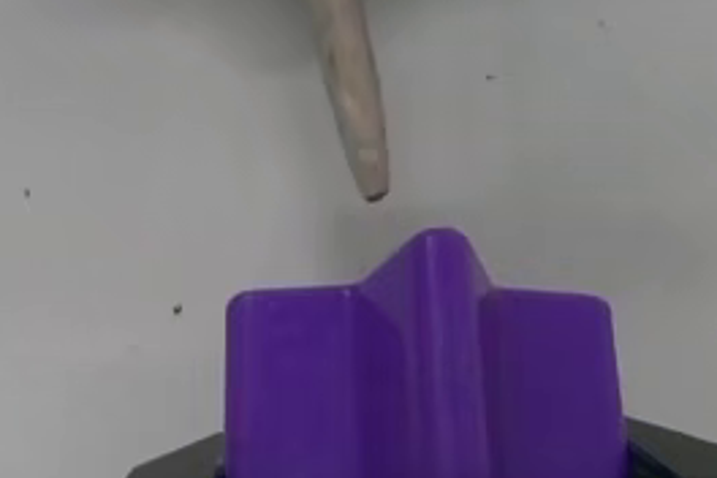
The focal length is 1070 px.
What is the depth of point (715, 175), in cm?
11.7
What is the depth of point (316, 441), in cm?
8.1
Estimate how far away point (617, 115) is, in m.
0.120
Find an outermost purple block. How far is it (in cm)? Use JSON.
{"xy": [425, 414], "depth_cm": 7.5}
